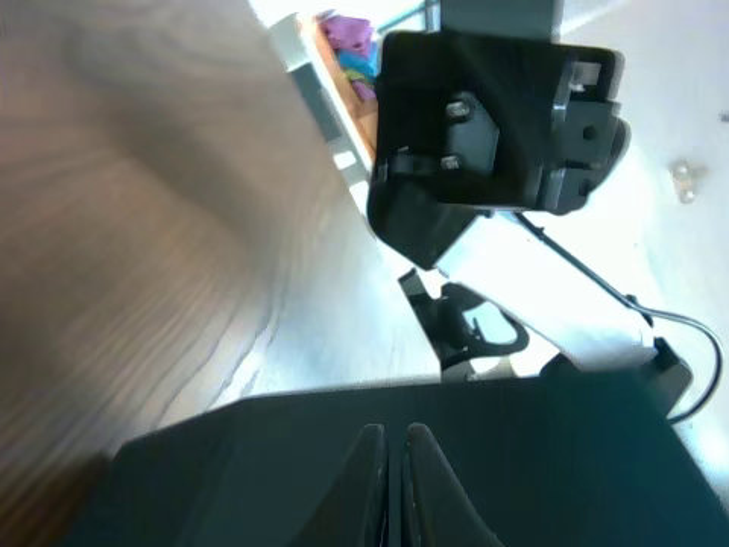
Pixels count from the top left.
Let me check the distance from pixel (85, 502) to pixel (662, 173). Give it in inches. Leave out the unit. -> 160.7
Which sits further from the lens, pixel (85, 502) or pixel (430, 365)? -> pixel (430, 365)
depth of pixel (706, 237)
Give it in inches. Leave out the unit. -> 142.1
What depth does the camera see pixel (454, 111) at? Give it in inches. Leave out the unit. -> 7.4
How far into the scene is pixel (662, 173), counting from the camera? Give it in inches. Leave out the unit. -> 137.2
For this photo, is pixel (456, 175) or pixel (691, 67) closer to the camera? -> pixel (456, 175)
